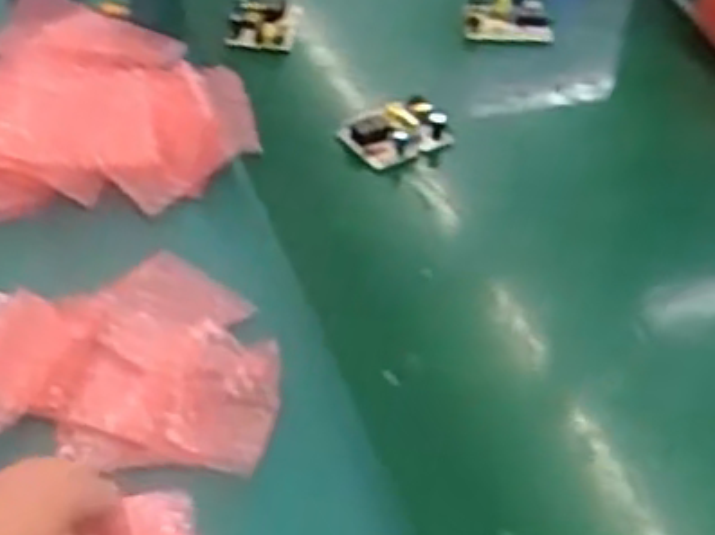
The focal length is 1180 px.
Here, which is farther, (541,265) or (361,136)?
(541,265)

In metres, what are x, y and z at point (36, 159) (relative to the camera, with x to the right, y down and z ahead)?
(-0.248, -0.084, 0.902)

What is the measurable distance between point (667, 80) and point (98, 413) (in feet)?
2.340

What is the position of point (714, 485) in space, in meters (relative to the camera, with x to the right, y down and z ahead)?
(0.361, 0.222, 1.217)

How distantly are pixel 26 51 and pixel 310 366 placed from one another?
1.420 feet

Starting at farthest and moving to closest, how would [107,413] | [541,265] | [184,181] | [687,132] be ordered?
1. [541,265]
2. [687,132]
3. [184,181]
4. [107,413]

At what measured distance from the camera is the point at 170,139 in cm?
94.1

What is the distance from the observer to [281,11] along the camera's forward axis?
3.685 ft

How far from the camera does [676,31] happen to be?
1187 mm

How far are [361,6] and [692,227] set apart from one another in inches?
19.66

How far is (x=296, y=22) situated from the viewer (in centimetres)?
112.9

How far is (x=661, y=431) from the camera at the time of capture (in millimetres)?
1259

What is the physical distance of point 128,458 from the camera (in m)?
0.741

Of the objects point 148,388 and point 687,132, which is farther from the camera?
point 687,132

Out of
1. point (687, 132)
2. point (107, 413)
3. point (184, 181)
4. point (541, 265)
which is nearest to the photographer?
point (107, 413)

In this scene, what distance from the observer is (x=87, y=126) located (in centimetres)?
91.7

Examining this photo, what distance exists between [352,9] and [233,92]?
20.09 inches

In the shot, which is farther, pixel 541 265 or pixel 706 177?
pixel 541 265

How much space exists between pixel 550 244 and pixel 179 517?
2.440 feet

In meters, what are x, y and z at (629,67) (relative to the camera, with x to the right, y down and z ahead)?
(0.273, -0.201, 1.221)

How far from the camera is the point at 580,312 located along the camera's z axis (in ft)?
4.385

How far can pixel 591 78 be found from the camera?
1315mm

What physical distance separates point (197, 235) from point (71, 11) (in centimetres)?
29.6
